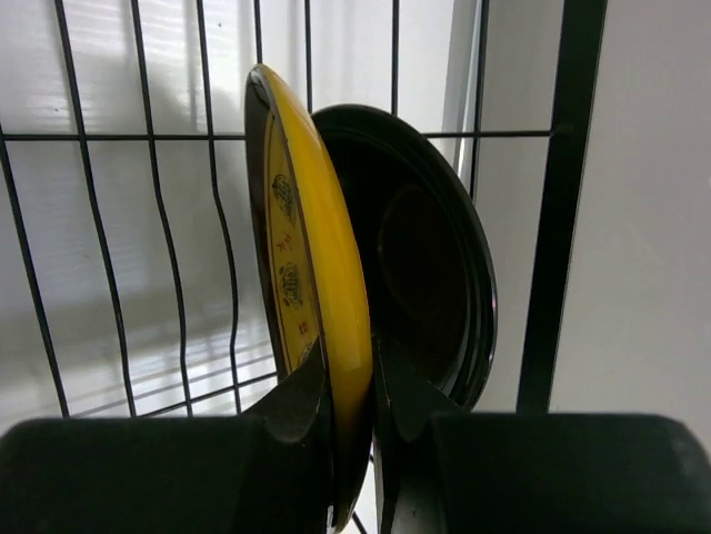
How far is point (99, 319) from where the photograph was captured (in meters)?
0.205

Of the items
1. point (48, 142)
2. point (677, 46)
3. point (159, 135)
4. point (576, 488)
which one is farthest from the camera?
point (677, 46)

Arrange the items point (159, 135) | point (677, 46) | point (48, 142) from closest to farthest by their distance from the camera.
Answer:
point (48, 142), point (159, 135), point (677, 46)

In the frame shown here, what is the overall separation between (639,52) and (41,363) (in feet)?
1.235

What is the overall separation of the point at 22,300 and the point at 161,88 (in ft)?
0.360

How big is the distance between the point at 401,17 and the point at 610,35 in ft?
0.467

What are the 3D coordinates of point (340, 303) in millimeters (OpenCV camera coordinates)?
(-5, 7, 100)

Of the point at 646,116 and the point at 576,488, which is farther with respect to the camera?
the point at 646,116

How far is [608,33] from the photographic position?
0.286 m

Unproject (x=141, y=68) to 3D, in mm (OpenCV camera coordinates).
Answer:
(-94, -87, 184)

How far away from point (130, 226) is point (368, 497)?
0.309 metres

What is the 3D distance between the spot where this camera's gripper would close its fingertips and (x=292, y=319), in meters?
0.049

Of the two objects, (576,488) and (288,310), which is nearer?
(576,488)

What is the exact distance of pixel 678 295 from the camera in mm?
284

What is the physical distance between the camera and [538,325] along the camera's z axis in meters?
0.179

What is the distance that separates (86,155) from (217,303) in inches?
3.73

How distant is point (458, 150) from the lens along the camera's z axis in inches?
13.54

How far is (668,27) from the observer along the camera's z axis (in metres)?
0.261

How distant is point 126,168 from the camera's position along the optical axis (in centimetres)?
19.4

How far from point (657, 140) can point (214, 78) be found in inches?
10.55

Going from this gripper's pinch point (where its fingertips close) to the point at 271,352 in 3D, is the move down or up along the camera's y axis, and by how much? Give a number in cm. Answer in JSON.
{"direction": "down", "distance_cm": 2.8}

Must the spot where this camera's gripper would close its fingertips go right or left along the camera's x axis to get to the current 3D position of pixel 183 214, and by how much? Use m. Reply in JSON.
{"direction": "left", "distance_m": 0.086}

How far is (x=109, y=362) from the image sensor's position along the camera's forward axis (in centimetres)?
21.3

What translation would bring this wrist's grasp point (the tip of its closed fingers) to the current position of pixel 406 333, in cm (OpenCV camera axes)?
(2.0, 0.3, 3.2)

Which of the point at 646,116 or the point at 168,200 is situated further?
the point at 646,116

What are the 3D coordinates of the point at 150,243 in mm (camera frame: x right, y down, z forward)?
(-102, -14, 209)

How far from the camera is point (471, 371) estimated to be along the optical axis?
147 millimetres
